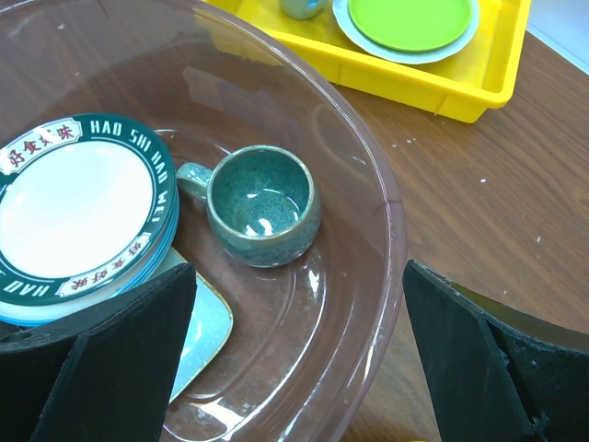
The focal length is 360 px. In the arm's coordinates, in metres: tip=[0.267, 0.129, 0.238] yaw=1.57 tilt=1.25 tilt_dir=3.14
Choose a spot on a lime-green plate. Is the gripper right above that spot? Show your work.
Lime-green plate: at (401, 25)
Spot straight below the gripper: (299, 327)
Offset right in the image: about 0.125 m
Offset up in the image: about 0.351 m
Image right, in the arm's axes = (cos(yaw), sin(yaw)) = (cos(1.57), sin(1.57)) = (0.001, 1.000)
Image up, in the arm's axes = (-sin(yaw), cos(yaw)) = (-1.000, 0.001)
Move = offset right * image right + offset up * image up = 0.125 * (0.001, 1.000) + 0.351 * (-1.000, 0.001) = (-0.351, 0.125) m
Goal = tip + move = (0.267, 0.129) + (-0.351, 0.125) = (-0.084, 0.254) m
Length of the move = sqrt((-0.351)^2 + 0.125^2) = 0.373 m
Lined up (within 0.02 m)? 0.373 >= 0.02, so no
